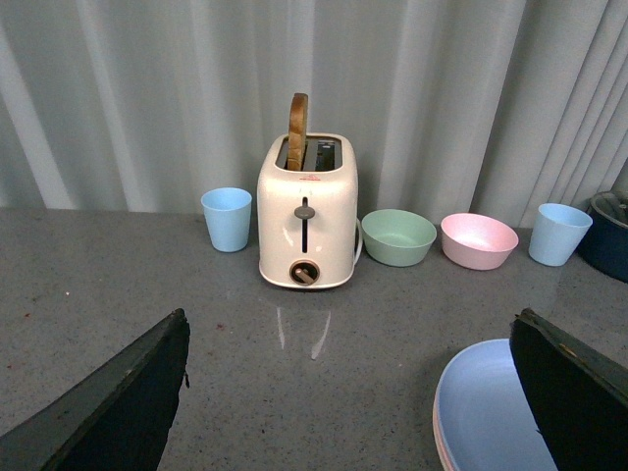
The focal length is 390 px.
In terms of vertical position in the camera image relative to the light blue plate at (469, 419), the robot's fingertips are further up.
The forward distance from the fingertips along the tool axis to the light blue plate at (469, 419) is 0.164 m.
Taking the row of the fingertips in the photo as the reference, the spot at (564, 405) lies below it.
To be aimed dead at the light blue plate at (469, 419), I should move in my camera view down.
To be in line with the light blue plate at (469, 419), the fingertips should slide 0.144 m to the right.
